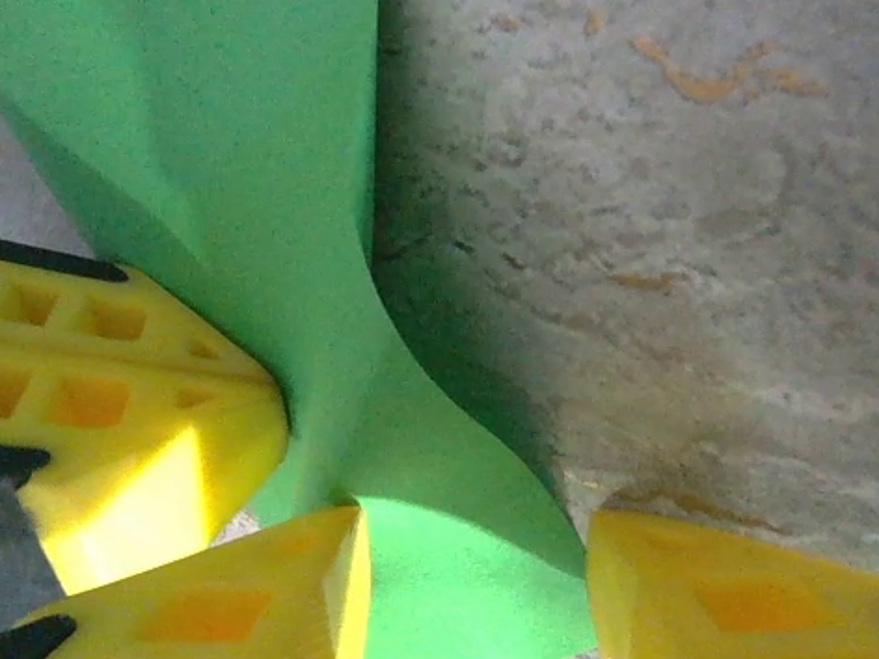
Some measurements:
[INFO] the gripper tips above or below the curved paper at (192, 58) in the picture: Below
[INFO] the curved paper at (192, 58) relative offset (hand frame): Left 41 millimetres, up 54 millimetres, forward 36 millimetres
